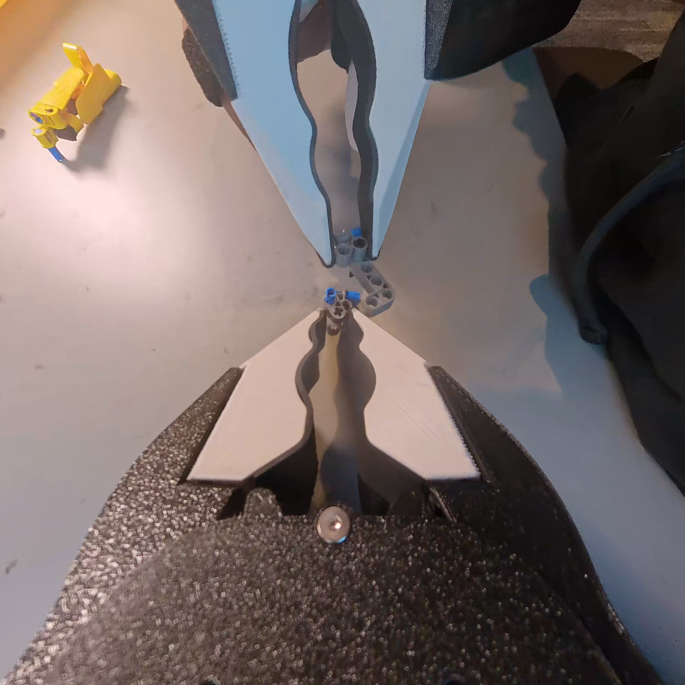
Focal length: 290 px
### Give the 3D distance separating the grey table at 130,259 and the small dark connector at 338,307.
I get 4.9 in.

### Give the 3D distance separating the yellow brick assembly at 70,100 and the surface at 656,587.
I get 15.7 in.

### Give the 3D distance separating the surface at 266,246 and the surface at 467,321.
I get 4.9 in.

